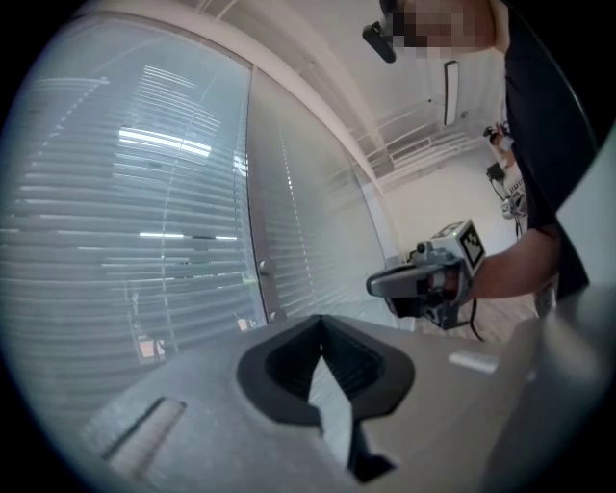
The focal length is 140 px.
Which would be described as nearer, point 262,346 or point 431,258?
point 262,346

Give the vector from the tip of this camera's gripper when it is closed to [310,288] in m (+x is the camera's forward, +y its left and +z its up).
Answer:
(0.258, 0.009, -0.065)

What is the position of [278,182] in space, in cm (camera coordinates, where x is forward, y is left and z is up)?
(40.2, 9.4, 17.8)

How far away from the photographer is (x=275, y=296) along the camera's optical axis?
275 mm

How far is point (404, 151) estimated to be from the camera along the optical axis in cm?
238.2

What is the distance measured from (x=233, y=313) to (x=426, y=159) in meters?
3.54

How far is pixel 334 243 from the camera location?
54.1cm

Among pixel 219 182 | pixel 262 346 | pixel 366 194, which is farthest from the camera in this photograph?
pixel 366 194

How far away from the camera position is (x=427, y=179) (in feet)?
8.09

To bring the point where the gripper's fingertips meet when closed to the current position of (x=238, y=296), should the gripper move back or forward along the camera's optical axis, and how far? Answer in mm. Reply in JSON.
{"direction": "forward", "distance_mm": 106}

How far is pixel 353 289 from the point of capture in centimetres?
54.6

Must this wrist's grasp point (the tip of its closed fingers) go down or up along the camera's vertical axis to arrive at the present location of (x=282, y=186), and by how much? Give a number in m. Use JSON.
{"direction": "up", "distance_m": 0.221}

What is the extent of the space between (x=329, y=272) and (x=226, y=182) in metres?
0.38

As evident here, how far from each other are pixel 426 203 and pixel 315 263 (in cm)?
326.7

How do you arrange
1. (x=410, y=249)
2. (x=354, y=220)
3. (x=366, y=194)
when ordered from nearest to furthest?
1. (x=354, y=220)
2. (x=366, y=194)
3. (x=410, y=249)

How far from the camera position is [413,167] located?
2.38 meters

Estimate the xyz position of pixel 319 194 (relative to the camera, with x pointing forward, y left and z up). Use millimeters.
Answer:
(566, -33, 194)

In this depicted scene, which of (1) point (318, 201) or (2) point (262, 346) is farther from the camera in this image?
(1) point (318, 201)

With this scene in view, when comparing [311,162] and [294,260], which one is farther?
[311,162]

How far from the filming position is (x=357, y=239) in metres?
0.74

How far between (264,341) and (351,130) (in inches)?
121.72

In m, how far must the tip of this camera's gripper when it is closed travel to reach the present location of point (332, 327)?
0.03

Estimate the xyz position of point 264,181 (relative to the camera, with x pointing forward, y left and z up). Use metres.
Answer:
(0.355, 0.122, 0.162)

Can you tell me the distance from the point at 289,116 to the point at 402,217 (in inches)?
117.31

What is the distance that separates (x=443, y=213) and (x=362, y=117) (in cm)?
235.2

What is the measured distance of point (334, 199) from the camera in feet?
2.20

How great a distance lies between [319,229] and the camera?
491mm
